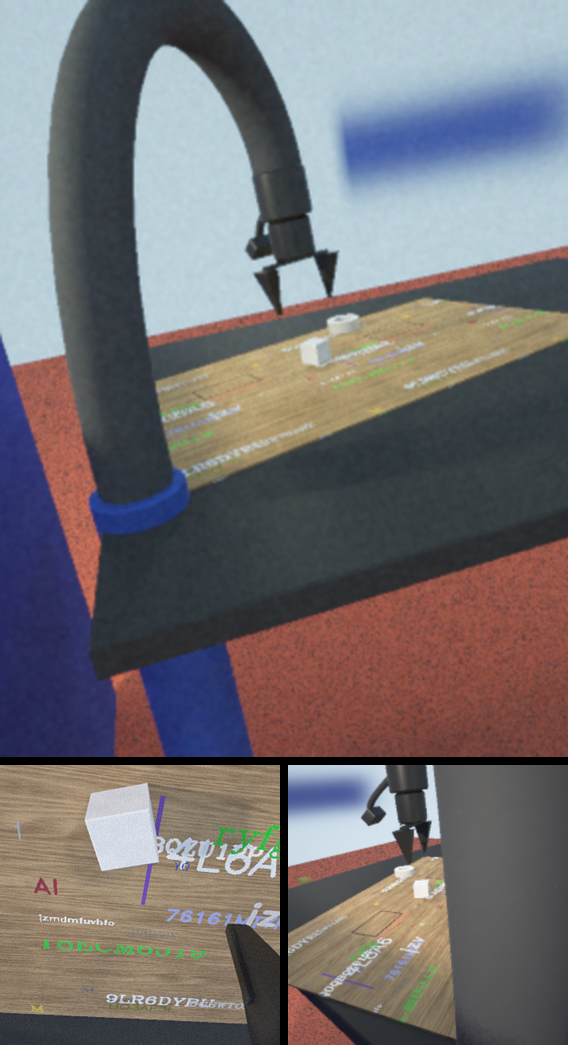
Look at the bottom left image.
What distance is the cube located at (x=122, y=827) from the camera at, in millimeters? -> 147
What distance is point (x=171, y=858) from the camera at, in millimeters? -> 197
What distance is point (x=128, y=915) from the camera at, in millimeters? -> 233
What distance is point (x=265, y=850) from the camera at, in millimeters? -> 194
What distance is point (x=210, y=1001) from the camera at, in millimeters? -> 322
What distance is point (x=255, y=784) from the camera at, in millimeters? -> 164
